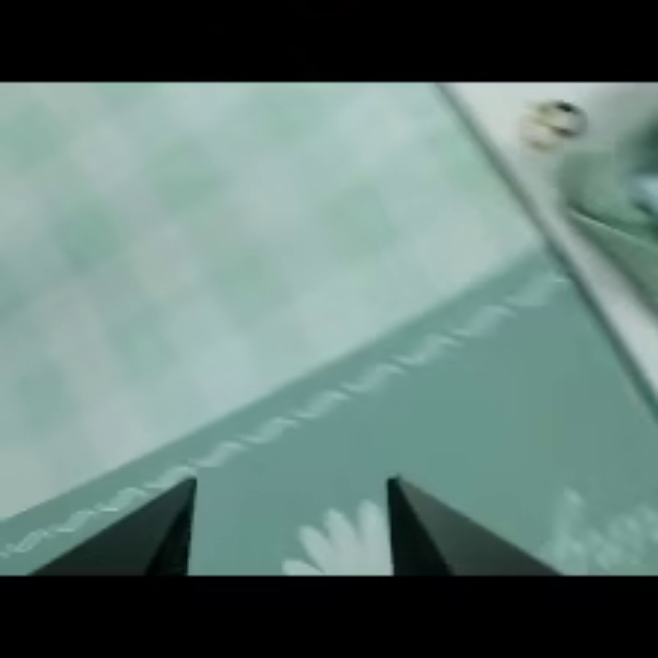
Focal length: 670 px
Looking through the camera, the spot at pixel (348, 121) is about 16 inches away.
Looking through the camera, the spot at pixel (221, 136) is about 17 inches away.
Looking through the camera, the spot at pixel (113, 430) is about 17 inches away.
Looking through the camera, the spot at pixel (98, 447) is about 17 inches away.
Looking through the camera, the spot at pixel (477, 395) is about 15 inches away.
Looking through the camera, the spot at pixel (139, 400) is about 17 inches away.
